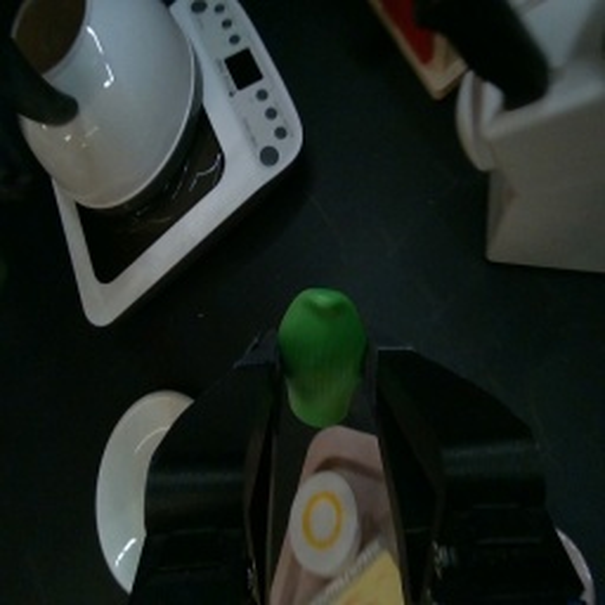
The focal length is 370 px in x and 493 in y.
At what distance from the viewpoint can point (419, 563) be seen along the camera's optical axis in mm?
100

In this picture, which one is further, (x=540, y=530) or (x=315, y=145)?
(x=315, y=145)

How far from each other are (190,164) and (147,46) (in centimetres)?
5.9

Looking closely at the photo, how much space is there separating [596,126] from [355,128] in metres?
0.167

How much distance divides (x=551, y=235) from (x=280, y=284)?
16.3 centimetres

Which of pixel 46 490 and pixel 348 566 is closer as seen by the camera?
pixel 348 566

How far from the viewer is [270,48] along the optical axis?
30.9cm

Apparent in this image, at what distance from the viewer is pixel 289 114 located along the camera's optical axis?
264 millimetres

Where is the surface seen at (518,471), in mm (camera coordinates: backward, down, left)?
(-72, 24, -42)

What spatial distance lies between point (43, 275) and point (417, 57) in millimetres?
341

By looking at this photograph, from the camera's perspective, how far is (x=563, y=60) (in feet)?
0.399

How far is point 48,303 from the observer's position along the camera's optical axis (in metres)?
0.324

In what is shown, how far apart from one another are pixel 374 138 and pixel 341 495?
183 mm

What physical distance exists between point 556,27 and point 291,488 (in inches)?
8.40

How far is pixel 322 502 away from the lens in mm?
202

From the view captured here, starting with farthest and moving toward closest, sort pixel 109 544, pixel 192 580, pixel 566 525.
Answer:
pixel 109 544, pixel 566 525, pixel 192 580

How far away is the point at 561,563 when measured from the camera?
66mm

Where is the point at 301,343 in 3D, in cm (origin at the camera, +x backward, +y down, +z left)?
(-11.9, 0.9, 0.0)

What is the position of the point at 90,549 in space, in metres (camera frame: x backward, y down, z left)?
(-0.266, 0.133, 0.153)

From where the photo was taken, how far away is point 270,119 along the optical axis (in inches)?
10.41

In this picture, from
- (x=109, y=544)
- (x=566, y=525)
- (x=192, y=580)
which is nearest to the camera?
(x=192, y=580)

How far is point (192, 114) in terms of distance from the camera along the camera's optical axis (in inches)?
10.14

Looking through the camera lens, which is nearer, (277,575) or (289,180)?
(277,575)
